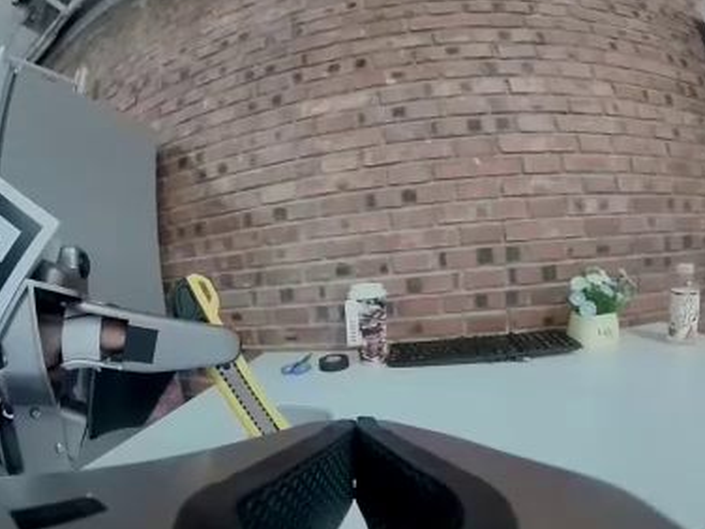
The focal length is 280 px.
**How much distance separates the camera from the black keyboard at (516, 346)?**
22.7 inches.

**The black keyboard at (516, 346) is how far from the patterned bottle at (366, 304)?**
13.7 inches.

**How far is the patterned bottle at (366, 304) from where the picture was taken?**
24.1 inches.

